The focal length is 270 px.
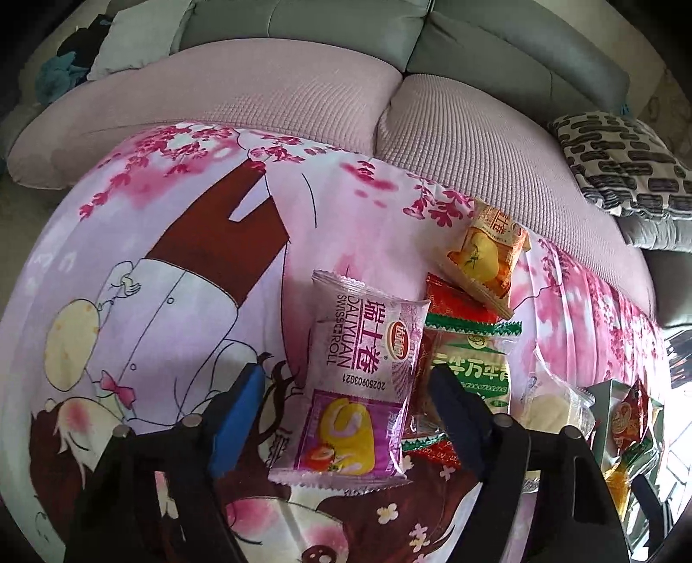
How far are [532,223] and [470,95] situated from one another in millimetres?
407

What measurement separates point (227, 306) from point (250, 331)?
1.9cm

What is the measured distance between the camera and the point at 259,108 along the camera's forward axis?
0.862ft

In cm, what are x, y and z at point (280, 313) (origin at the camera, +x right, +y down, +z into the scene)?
(-3.5, 0.8, 14.1)

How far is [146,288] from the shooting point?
0.13m

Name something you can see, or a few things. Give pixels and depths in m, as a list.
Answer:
- purple Swiss roll packet (361, 390): 0.107 m
- printed cloth (173, 260): 0.139 m

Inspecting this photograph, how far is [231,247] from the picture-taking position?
0.15 m

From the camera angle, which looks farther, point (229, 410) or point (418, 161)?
point (418, 161)

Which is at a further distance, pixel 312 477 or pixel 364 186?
pixel 364 186

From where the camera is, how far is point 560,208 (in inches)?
10.74

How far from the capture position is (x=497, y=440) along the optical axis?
6.4 centimetres

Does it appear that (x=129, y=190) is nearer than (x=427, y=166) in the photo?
Yes

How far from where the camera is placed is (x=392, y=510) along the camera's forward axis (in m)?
0.11

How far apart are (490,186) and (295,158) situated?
225 millimetres

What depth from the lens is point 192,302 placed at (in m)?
0.13

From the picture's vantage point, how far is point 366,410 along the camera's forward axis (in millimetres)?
104

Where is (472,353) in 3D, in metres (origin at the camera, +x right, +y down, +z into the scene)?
(0.067, 0.029, 0.125)

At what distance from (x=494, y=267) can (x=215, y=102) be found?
38.6 centimetres
